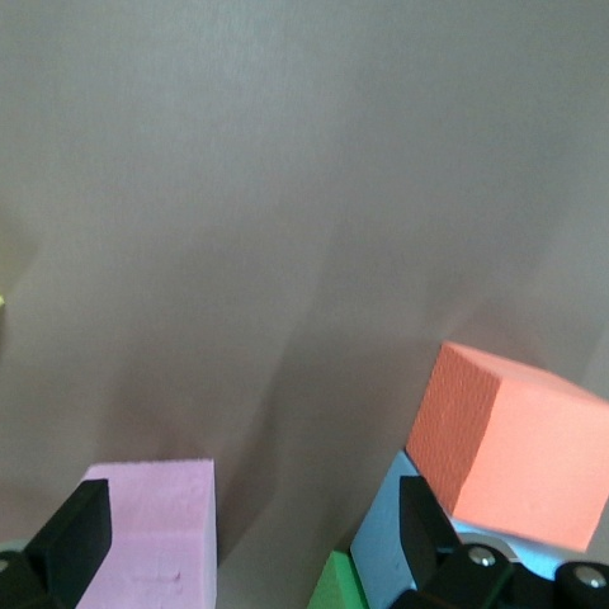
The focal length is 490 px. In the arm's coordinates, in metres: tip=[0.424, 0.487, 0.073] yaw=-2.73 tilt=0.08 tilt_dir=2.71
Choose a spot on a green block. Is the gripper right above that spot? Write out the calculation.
Green block: at (339, 590)
Where the gripper would land: (255, 404)
Gap right in the picture ≈ 0.038 m
Gap up in the picture ≈ -0.084 m
Picture right, in the arm's axes = (cos(yaw), sin(yaw)) = (cos(-2.73), sin(-2.73)) = (-0.916, -0.400)
Picture up, in the arm's axes = (-sin(yaw), cos(yaw)) = (0.400, -0.916)
Move = gap right * picture right + gap up * picture up = 0.038 * (-0.916, -0.400) + (-0.084) * (0.400, -0.916) = (-0.068, 0.062) m
Target = tip + move = (0.424, 0.487) + (-0.068, 0.062) = (0.356, 0.549) m
Distance to move = sqrt((-0.068)^2 + 0.062^2) = 0.092 m
Lined up (within 0.02 m)? 0.092 >= 0.02, so no
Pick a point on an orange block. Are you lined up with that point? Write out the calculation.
Orange block: at (519, 451)
Where the gripper would land: (255, 404)
Gap right in the picture ≈ 0.101 m
Gap up in the picture ≈ -0.001 m
Picture right, in the arm's axes = (cos(yaw), sin(yaw)) = (cos(-2.73), sin(-2.73)) = (-0.916, -0.400)
Picture up, in the arm's axes = (-sin(yaw), cos(yaw)) = (0.400, -0.916)
Move = gap right * picture right + gap up * picture up = 0.101 * (-0.916, -0.400) + (-0.001) * (0.400, -0.916) = (-0.093, -0.039) m
Target = tip + move = (0.424, 0.487) + (-0.093, -0.039) = (0.331, 0.448) m
Distance to move = sqrt((-0.093)^2 + (-0.039)^2) = 0.101 m
Lined up (within 0.02 m)? 0.101 >= 0.02, so no
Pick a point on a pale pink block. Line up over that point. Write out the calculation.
Pale pink block: at (159, 565)
Where the gripper would land: (255, 404)
Gap right in the picture ≈ -0.037 m
Gap up in the picture ≈ -0.040 m
Picture right, in the arm's axes = (cos(yaw), sin(yaw)) = (cos(-2.73), sin(-2.73)) = (-0.916, -0.400)
Picture up, in the arm's axes = (-sin(yaw), cos(yaw)) = (0.400, -0.916)
Move = gap right * picture right + gap up * picture up = -0.037 * (-0.916, -0.400) + (-0.040) * (0.400, -0.916) = (0.018, 0.051) m
Target = tip + move = (0.424, 0.487) + (0.018, 0.051) = (0.442, 0.538) m
Distance to move = sqrt(0.018^2 + 0.051^2) = 0.054 m
Lined up before the move (within 0.02 m)? 0.054 >= 0.02, so no
